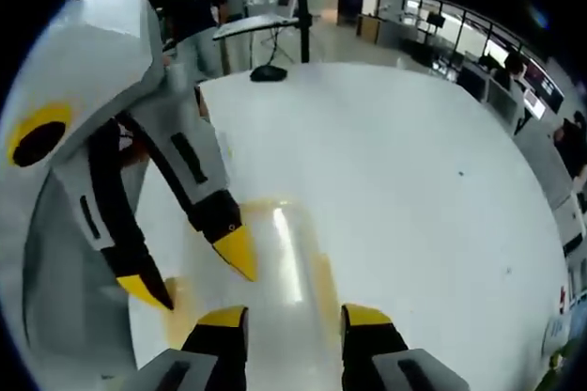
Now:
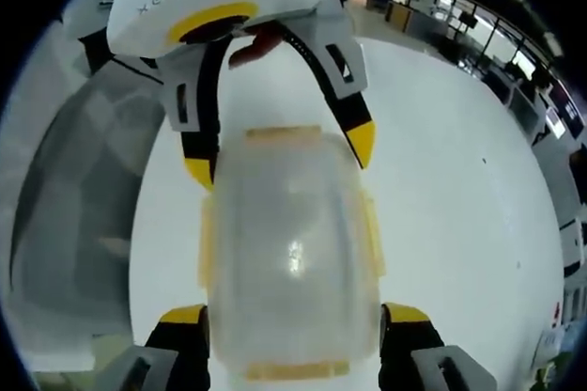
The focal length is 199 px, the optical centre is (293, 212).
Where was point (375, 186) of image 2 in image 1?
[340, 230]
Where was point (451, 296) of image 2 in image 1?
[429, 322]
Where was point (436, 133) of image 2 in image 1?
[405, 158]
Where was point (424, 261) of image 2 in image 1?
[395, 295]
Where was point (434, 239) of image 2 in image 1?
[406, 271]
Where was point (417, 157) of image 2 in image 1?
[384, 190]
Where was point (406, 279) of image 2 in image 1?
hidden
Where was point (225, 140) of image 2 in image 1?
hidden
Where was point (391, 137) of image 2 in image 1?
[356, 174]
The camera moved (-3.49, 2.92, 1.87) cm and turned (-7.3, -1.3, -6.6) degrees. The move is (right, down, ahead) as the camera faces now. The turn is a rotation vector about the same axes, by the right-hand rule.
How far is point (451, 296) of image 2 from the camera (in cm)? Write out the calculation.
Same point in image 1: (429, 322)
Lens distortion: too large to triangulate
Estimated depth ≈ 16.7 cm
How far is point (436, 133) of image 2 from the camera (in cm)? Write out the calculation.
Same point in image 1: (405, 158)
Lens distortion: too large to triangulate
Estimated depth ≈ 25.7 cm
